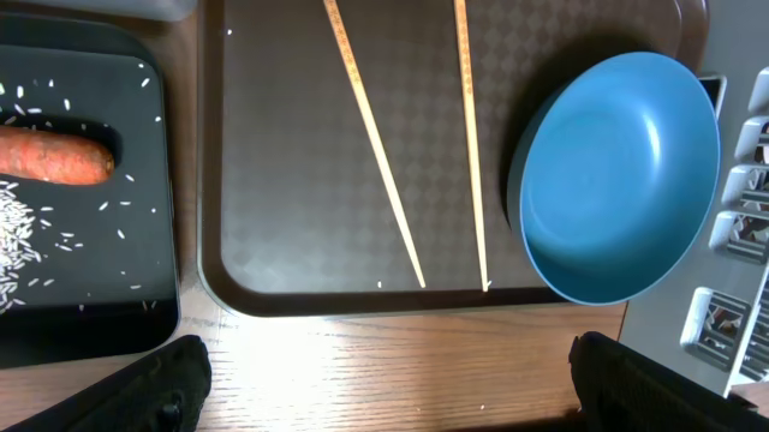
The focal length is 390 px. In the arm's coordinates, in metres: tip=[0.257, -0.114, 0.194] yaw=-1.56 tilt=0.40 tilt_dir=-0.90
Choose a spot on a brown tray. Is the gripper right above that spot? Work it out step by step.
Brown tray: at (300, 244)
Spot straight below the gripper: (297, 206)
Error right in the picture ≈ 0.001 m
Error up in the picture ≈ -0.029 m
Picture right, in the arm's axes = (cos(yaw), sin(yaw)) = (cos(-1.56), sin(-1.56)) = (0.011, -1.000)
Picture up, in the arm's axes = (-sin(yaw), cos(yaw)) = (1.000, 0.011)
Move = error right * picture right + error up * picture up = 0.001 * (0.011, -1.000) + (-0.029) * (1.000, 0.011) = (-0.029, -0.001) m
New position = tip + move = (0.257, -0.114) + (-0.029, -0.001) = (0.228, -0.115) m
Length of the move = sqrt((-0.029)^2 + (-0.001)^2) = 0.029 m
Lined up (within 0.02 m)? 0.029 >= 0.02, so no
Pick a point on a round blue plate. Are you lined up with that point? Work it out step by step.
Round blue plate: at (618, 186)
Spot straight below the gripper: (297, 206)
Error right in the picture ≈ 0.292 m
Error up in the picture ≈ 0.006 m
Picture right, in the arm's axes = (cos(yaw), sin(yaw)) = (cos(-1.56), sin(-1.56)) = (0.011, -1.000)
Picture up, in the arm's axes = (-sin(yaw), cos(yaw)) = (1.000, 0.011)
Move = error right * picture right + error up * picture up = 0.292 * (0.011, -1.000) + 0.006 * (1.000, 0.011) = (0.009, -0.292) m
New position = tip + move = (0.257, -0.114) + (0.009, -0.292) = (0.266, -0.406) m
Length of the move = sqrt(0.009^2 + (-0.292)^2) = 0.292 m
Lined up (within 0.02 m)? 0.292 >= 0.02, so no
